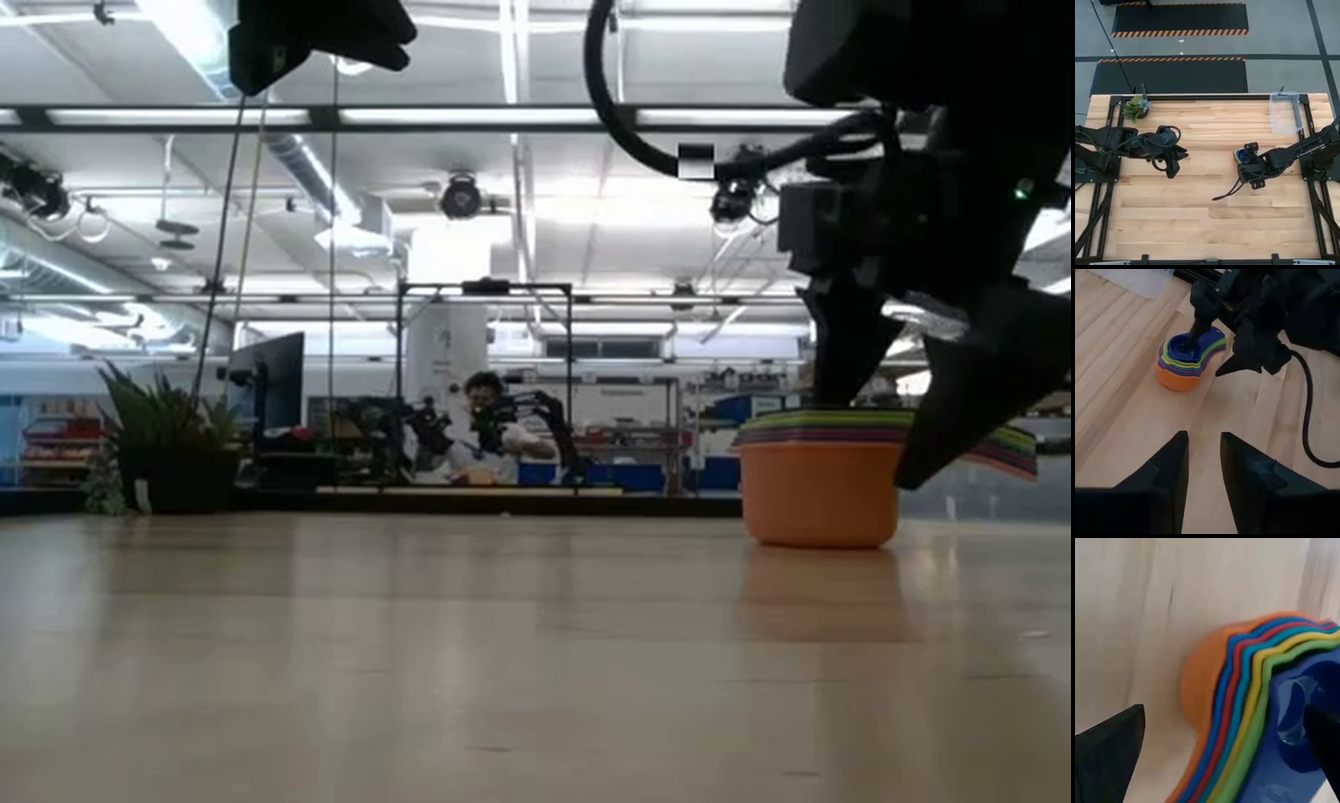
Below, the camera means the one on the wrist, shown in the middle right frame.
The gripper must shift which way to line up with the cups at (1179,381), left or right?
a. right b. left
b.
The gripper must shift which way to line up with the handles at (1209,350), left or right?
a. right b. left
a.
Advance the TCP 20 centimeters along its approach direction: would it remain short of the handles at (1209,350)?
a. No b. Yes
b.
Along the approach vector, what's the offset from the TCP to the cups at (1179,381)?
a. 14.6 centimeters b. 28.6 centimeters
b.
